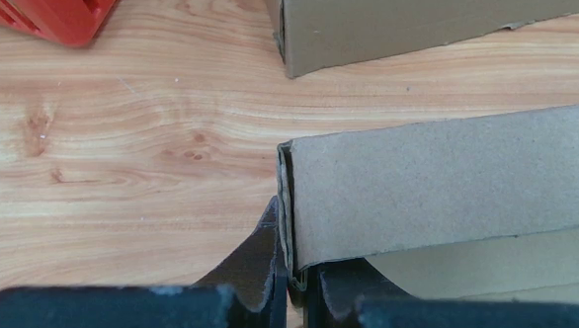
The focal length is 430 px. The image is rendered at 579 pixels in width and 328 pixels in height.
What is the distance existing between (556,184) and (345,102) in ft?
0.54

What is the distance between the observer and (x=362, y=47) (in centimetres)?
24.1

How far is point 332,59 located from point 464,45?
0.09m

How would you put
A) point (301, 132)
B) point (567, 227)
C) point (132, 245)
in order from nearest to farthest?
1. point (567, 227)
2. point (132, 245)
3. point (301, 132)

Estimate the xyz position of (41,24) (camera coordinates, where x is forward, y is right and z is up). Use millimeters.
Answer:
(222, -129, 73)

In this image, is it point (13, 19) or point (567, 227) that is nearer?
point (567, 227)

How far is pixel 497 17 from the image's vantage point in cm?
24.8

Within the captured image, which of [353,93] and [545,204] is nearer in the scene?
[545,204]

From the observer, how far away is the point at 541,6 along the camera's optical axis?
250 mm

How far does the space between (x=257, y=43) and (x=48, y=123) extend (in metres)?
0.13

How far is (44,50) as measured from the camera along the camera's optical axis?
10.18 inches

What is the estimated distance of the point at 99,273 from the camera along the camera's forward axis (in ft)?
0.70

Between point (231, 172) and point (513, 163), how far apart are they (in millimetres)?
162

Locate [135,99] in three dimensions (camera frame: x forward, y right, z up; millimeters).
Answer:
(247, -88, 37)

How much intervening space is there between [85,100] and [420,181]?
8.56 inches

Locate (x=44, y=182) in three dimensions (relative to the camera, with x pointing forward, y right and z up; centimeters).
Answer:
(23.0, -13.0, -1.0)

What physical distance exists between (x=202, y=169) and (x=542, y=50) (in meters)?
0.22

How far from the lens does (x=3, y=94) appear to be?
0.25 meters

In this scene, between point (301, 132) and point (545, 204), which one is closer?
point (545, 204)

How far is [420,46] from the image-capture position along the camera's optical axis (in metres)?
0.25

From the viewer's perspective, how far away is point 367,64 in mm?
254

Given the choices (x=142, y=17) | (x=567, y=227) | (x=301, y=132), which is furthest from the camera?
(x=142, y=17)

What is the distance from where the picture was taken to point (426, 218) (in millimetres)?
88
